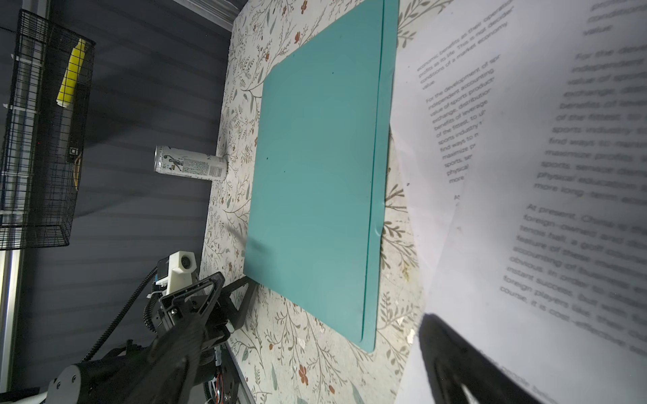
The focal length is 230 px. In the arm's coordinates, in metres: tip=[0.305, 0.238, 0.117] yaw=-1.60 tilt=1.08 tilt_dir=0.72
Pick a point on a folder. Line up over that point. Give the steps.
Folder: at (315, 175)
Spot straight below the gripper: (427, 297)
Offset right in the image ~ -0.117 m
Offset up in the image ~ 0.116 m
Image right, in the arm's axes = (cos(yaw), sin(yaw)) = (cos(-1.60), sin(-1.60)) = (-0.029, -1.000)
Image up, in the arm's axes = (-sin(yaw), cos(yaw)) = (1.000, -0.029)
Move = offset right * image right + offset up * image up = -0.117 * (-0.029, -1.000) + 0.116 * (1.000, -0.029) = (0.119, 0.114) m
New position = tip + move = (0.305, 0.238) + (0.119, 0.114) = (0.424, 0.352) m
Length of the move = sqrt(0.119**2 + 0.114**2) = 0.165 m
Already lined up (within 0.02 m)? 0.165 >= 0.02, so no
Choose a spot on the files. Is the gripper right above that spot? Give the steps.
Files: at (455, 104)
Spot straight below the gripper: (427, 297)
Offset right in the image ~ 0.037 m
Offset up in the image ~ 0.120 m
Image right, in the arm's axes = (cos(yaw), sin(yaw)) = (cos(-1.60), sin(-1.60)) = (-0.029, -1.000)
Image up, in the arm's axes = (-sin(yaw), cos(yaw)) = (1.000, -0.029)
Move = offset right * image right + offset up * image up = 0.037 * (-0.029, -1.000) + 0.120 * (1.000, -0.029) = (0.119, -0.040) m
New position = tip + move = (0.305, 0.238) + (0.119, -0.040) = (0.424, 0.198) m
Length of the move = sqrt(0.119**2 + (-0.040)**2) = 0.126 m
Lined up (within 0.02 m)? 0.126 >= 0.02, so no
